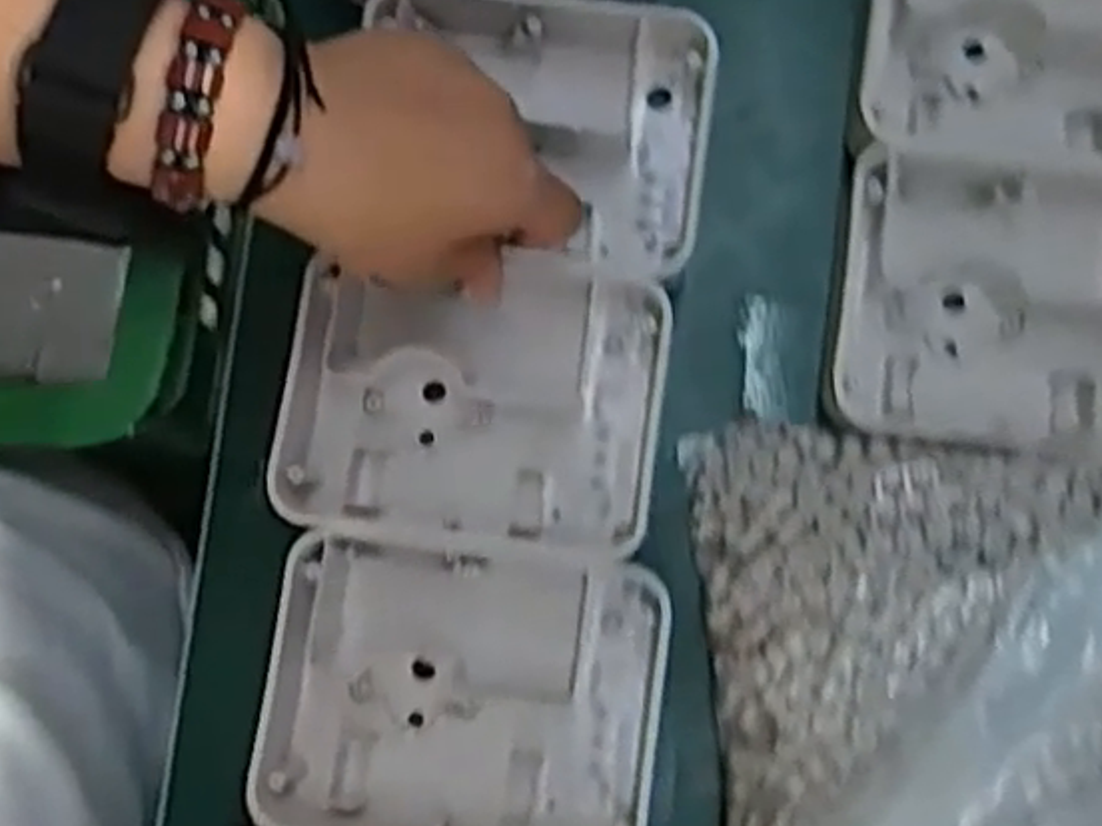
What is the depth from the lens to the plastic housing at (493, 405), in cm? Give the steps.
Edge pixels: (280, 405), (662, 405)
Real span parallel to the image plane ≈ 13.6 cm
Apparent span = 662 − 280 = 382 px
Focal length ≈ 1270 px
Depth = focal length × real span ÷ apparent span = 1270 × 13.6 ÷ 382 = 45.2 cm
